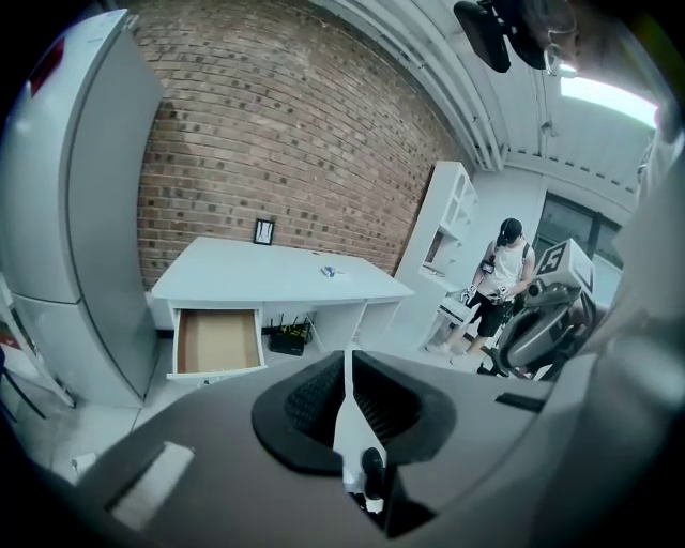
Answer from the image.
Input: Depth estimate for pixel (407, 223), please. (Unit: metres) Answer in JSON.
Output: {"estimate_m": 1.604}
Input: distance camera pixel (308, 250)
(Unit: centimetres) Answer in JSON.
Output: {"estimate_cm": 112.8}
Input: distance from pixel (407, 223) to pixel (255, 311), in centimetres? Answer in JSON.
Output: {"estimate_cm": 159.0}
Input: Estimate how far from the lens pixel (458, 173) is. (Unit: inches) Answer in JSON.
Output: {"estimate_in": 47.6}
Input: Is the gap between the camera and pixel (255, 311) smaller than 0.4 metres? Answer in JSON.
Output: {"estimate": false}
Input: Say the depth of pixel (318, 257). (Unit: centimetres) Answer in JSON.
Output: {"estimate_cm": 105.0}
